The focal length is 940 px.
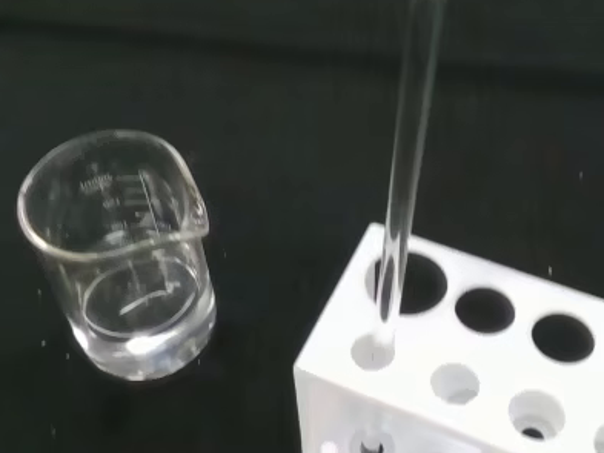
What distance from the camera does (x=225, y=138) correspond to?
0.515m

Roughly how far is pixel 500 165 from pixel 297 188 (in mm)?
108

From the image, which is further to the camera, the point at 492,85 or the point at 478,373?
the point at 492,85

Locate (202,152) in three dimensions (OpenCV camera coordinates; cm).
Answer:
(-5.4, -4.0, 50.9)

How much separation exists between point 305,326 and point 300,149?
111 mm

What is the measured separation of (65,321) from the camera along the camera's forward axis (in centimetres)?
44.8

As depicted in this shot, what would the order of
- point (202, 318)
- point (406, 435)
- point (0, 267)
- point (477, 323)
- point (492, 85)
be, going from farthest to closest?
point (492, 85) > point (0, 267) > point (202, 318) > point (406, 435) > point (477, 323)

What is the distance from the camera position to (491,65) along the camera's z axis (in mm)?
539

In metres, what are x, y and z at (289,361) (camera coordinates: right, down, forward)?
(-0.006, 0.061, 0.430)

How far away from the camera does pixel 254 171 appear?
500mm

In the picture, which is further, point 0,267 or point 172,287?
point 0,267

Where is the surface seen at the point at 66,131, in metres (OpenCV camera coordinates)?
(-0.130, -0.053, 0.524)

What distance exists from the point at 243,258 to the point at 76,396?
0.101 meters

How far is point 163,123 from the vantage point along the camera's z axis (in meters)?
0.524

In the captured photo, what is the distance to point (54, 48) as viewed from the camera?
56.7cm

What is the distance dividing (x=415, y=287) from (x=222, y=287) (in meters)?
0.131

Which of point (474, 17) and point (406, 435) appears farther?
point (474, 17)

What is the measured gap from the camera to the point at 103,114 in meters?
0.531

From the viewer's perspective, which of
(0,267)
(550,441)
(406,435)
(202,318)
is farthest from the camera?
(0,267)

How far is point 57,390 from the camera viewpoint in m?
0.428

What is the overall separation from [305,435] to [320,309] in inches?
3.46

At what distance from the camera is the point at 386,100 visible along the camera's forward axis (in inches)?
20.72

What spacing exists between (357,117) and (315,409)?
215 millimetres
